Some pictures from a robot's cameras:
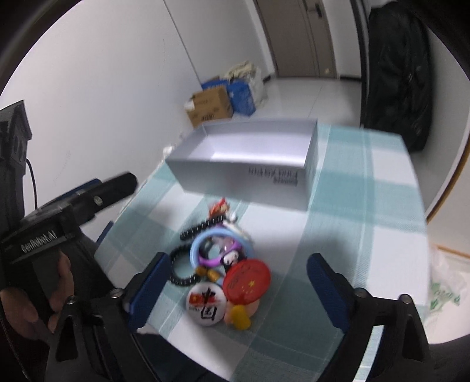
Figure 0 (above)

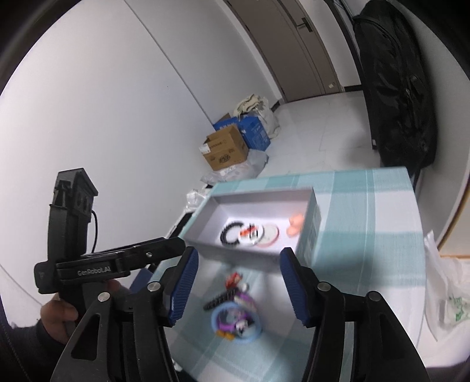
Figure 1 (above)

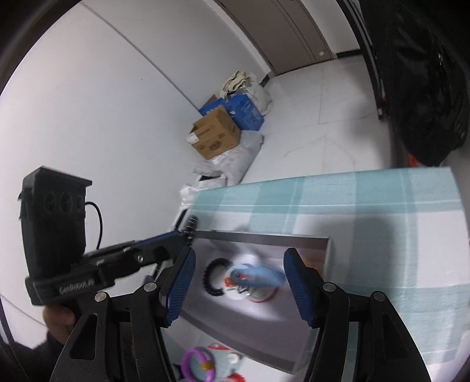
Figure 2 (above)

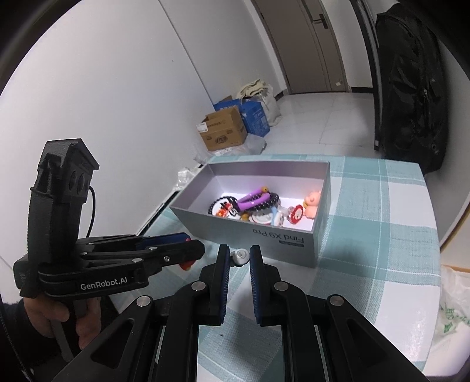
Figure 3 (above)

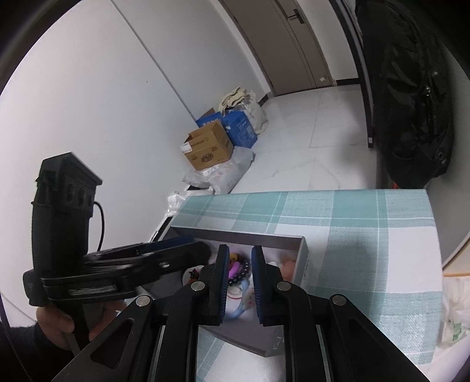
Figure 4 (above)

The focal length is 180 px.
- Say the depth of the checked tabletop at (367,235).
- About 16.2 cm.
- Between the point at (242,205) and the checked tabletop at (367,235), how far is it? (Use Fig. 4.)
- About 19.4 cm.
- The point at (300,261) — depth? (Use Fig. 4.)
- About 12.7 cm.
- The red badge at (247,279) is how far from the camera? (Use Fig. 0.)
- About 13.6 cm.
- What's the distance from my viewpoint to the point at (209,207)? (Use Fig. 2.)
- About 32.4 cm.
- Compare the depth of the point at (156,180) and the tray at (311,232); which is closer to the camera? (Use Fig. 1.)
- The tray at (311,232).
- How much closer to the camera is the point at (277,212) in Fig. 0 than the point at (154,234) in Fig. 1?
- 83.1 cm.
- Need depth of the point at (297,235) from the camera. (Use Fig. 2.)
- About 12.8 cm.
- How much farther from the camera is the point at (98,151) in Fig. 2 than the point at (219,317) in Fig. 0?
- 56.9 cm.
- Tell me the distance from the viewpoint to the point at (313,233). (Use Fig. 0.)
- About 16.5 cm.
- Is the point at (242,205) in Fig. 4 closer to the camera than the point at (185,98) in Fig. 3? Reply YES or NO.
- YES.
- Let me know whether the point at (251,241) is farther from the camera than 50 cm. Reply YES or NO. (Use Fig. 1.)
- NO.
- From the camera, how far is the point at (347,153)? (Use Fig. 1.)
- About 94.0 cm.
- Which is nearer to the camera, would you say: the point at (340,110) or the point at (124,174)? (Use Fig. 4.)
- The point at (124,174).
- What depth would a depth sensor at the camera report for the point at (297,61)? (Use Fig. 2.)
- About 165.7 cm.
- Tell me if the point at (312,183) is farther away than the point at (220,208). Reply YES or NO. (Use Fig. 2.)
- NO.
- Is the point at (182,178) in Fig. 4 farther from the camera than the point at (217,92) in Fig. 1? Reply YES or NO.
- NO.
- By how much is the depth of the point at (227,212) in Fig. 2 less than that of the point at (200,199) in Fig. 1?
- 85.9 cm.
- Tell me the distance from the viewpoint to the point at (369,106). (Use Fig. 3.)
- About 125.0 cm.
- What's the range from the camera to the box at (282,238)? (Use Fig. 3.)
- About 15.0 cm.
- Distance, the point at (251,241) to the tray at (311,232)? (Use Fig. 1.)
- About 10.0 cm.
